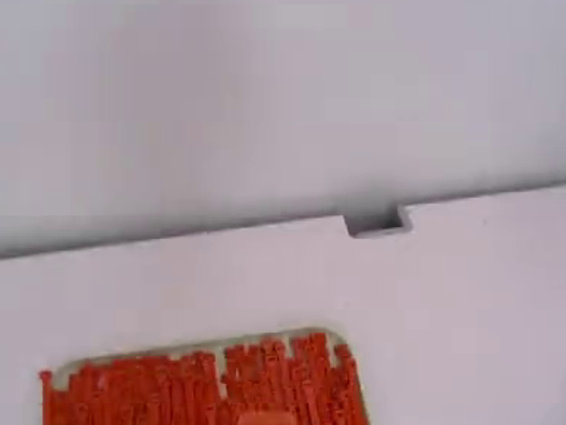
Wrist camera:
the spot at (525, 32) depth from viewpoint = 48.7 cm
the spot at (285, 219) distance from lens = 60.9 cm
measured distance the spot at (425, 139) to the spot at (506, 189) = 15.1 cm
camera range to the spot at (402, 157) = 57.4 cm
